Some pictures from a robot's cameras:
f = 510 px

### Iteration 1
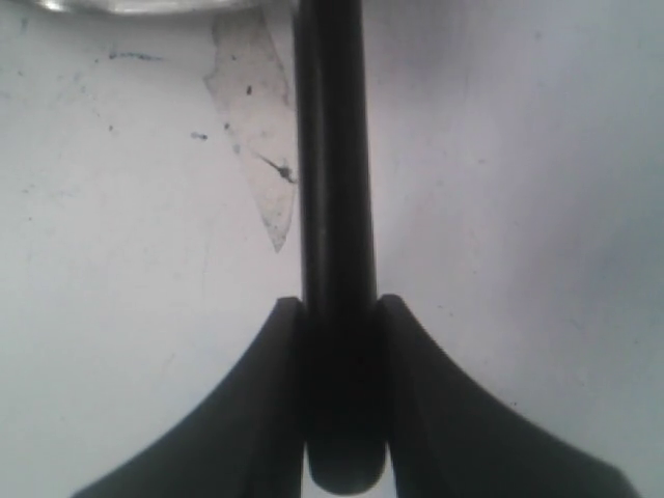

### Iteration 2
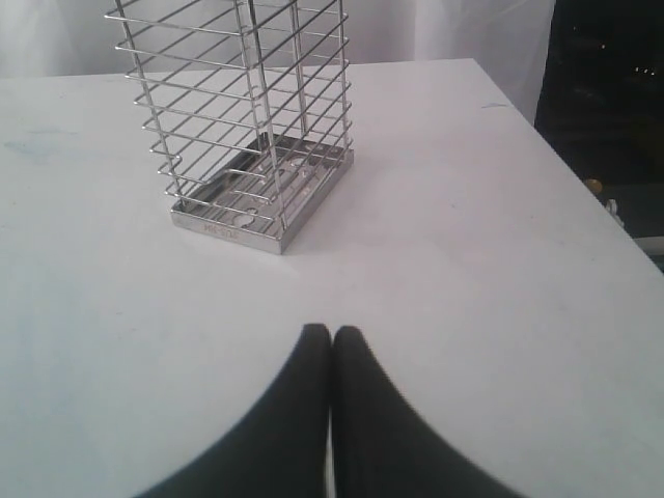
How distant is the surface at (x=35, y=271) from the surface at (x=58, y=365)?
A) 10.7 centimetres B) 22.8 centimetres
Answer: A
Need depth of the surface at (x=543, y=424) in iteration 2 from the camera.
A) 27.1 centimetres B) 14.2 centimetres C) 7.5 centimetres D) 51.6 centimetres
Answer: A
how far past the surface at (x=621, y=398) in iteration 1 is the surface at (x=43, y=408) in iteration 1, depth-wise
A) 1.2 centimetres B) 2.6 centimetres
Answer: B
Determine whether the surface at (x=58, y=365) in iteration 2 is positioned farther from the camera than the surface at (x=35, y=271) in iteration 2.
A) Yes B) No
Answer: B
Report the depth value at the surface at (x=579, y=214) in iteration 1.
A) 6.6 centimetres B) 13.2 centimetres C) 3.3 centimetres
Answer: B
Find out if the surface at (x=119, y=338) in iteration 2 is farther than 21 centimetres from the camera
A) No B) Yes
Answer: B
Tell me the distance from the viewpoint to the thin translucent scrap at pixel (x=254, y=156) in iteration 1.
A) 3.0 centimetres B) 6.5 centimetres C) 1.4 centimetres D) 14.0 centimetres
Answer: D
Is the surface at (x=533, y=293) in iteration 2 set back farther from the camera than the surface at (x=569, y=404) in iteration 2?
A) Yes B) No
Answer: A
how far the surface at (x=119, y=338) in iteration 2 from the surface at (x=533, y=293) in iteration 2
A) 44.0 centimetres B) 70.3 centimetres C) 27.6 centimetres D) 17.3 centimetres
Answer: C
